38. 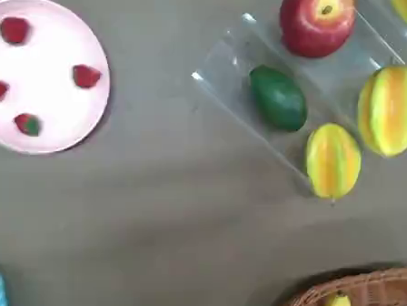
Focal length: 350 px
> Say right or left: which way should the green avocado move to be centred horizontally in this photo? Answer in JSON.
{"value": "left"}
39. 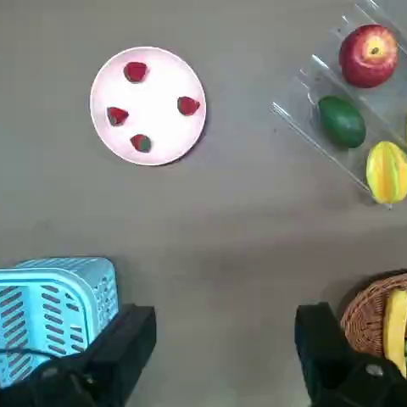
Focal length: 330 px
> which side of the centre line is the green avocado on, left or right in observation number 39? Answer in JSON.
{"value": "right"}
